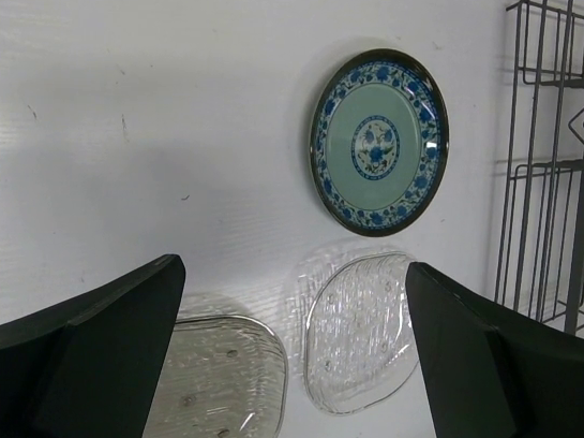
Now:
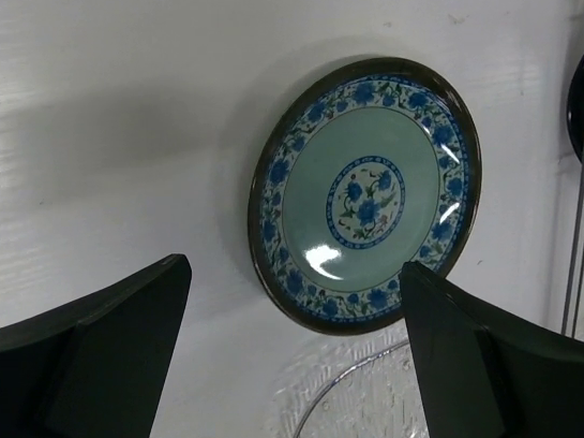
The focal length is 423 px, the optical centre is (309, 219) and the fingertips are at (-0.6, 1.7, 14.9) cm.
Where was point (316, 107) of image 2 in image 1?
[355, 74]
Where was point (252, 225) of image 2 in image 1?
[312, 135]
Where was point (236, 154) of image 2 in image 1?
[304, 91]
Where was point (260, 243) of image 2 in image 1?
[314, 148]
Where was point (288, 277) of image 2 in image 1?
[324, 181]
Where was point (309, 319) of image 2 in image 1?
[335, 212]
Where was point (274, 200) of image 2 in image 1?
[324, 125]
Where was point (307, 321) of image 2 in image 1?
[333, 213]
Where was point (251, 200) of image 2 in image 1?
[314, 119]
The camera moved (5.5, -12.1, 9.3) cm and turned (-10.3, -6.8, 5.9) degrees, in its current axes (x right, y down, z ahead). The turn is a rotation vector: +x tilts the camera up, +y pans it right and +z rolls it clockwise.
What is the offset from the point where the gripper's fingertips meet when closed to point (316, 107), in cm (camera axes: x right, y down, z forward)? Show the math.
In image 1: (355, 74)
Lens distortion: small
Corrected for the turn = (355, 74) rotated by (10.3, 6.8, -5.9) degrees = (392, -29)
Disparity in y = -29 - 107 = -136 px
Pixels from centre = -29 - 219 = -248 px
Depth = (focal length * move down - pixels from centre * move ahead) / disparity = (423 * (-12.1) - (-248) * 9.3) / (-136) = (-5118.3 - (-2306.4)) / (-136) = -2811.9 / (-136) = 20.7 cm
Right of the camera = (x - centre x) * depth / focal length = (316 - 309) * 20.7 / 423 = 0.3 cm
Down from the camera = (y - centre y) * depth / focal length = (107 - 219) * 20.7 / 423 = -5.5 cm
From the fingertips = (right, down, depth) - fingertips = (0.3, -5.5, 20.7) - (-0.6, 1.7, 14.9) = (0.9, -7.2, 5.8) cm
Would the fingertips close on that exact spot? no
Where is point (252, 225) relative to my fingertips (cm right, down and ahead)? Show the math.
In image 1: (312, 135)
Lens distortion: small
Corrected for the turn = (312, 135) rotated by (10.3, 6.8, -5.9) degrees = (351, 49)
Disparity in y = 49 - 225 = -176 px
Pixels from centre = 49 - 219 = -170 px
Depth = (focal length * move down - pixels from centre * move ahead) / disparity = (423 * (-12.1) - (-170) * 9.3) / (-176) = (-5118.3 - (-1581)) / (-176) = -3537.3 / (-176) = 20.1 cm
Right of the camera = (x - centre x) * depth / focal length = (252 - 309) * 20.1 / 423 = -2.7 cm
Down from the camera = (y - centre y) * depth / focal length = (225 - 219) * 20.1 / 423 = 0.3 cm
From the fingertips = (right, down, depth) - fingertips = (-2.7, 0.3, 20.1) - (-0.6, 1.7, 14.9) = (-2.1, -1.4, 5.2) cm
Would the fingertips close on that exact spot? no
